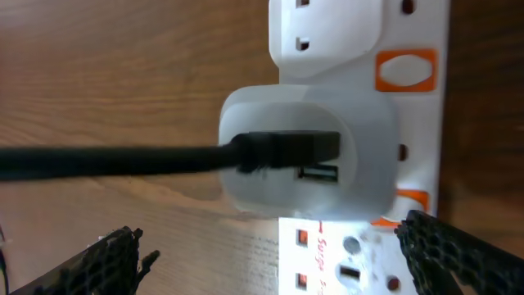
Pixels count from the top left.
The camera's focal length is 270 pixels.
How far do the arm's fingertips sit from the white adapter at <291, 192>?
0.9 inches away.
